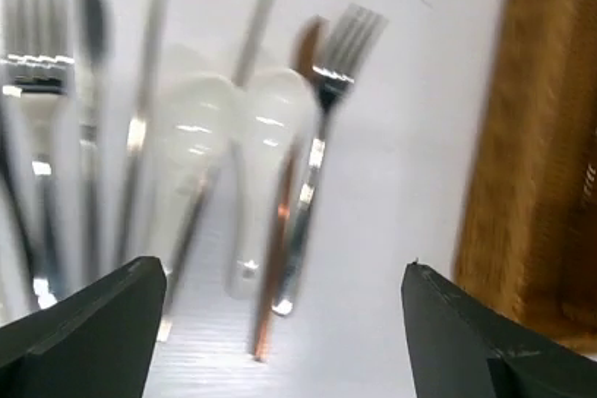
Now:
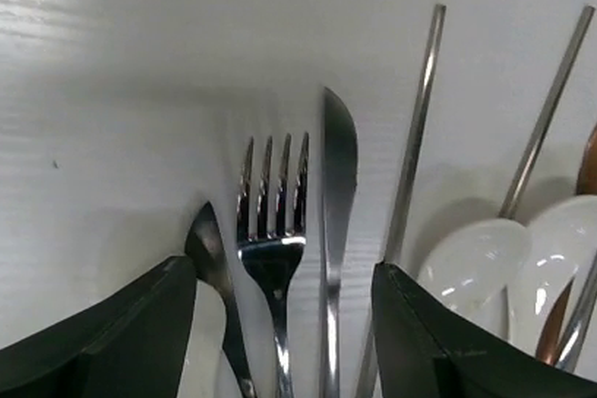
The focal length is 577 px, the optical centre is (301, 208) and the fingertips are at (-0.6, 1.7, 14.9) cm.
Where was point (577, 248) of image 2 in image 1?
[287, 115]
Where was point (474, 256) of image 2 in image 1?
[201, 107]
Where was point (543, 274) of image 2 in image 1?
[266, 136]
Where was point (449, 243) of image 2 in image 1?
[181, 93]
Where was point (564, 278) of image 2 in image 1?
[285, 142]
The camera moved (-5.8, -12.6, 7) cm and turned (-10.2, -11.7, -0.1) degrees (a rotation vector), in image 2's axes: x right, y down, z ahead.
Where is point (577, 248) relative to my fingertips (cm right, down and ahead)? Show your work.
Match in image 1: (287, 115)
Lens distortion: small
Corrected for the turn = (287, 115) rotated by (10.2, 11.7, 0.1) degrees = (409, 3)
Parallax in y = 3 - 248 = -245 px
Pixels from centre = 3 - 208 = -205 px
Depth = (focal length * move down - pixels from centre * move ahead) / parallax = (577 * (-12.6) - (-205) * 7) / (-245) = (-7270.2 - (-1435)) / (-245) = -5835.2 / (-245) = 23.8 cm
Right of the camera = (x - centre x) * depth / focal length = (577 - 301) * 23.8 / 577 = 11.4 cm
Down from the camera = (y - centre y) * depth / focal length = (248 - 208) * 23.8 / 577 = 1.6 cm
Offset = (right, down, depth) - fingertips = (11.4, 1.6, 23.8) - (-0.6, 1.7, 14.9) = (12.0, -0.1, 8.9) cm
Between the fingers? no
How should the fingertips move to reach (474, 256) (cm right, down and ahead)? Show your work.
Match in image 1: (201, 107)
Lens distortion: small
Corrected for the turn = (201, 107) rotated by (10.2, 11.7, 0.1) degrees = (318, -2)
Parallax in y = -2 - 256 = -258 px
Pixels from centre = -2 - 208 = -210 px
Depth = (focal length * move down - pixels from centre * move ahead) / parallax = (577 * (-12.6) - (-210) * 7) / (-258) = (-7270.2 - (-1470)) / (-258) = -5800.2 / (-258) = 22.5 cm
Right of the camera = (x - centre x) * depth / focal length = (474 - 301) * 22.5 / 577 = 6.7 cm
Down from the camera = (y - centre y) * depth / focal length = (256 - 208) * 22.5 / 577 = 1.9 cm
Offset = (right, down, depth) - fingertips = (6.7, 1.9, 22.5) - (-0.6, 1.7, 14.9) = (7.3, 0.2, 7.6) cm
Between the fingers? no
